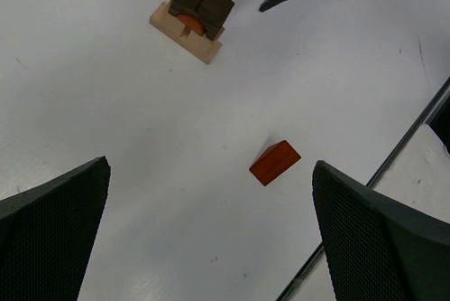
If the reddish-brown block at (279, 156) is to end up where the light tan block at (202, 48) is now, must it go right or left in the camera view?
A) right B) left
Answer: B
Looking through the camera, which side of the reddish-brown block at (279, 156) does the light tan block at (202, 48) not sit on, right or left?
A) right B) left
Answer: A
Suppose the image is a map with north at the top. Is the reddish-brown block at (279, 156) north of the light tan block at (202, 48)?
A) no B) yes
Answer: A
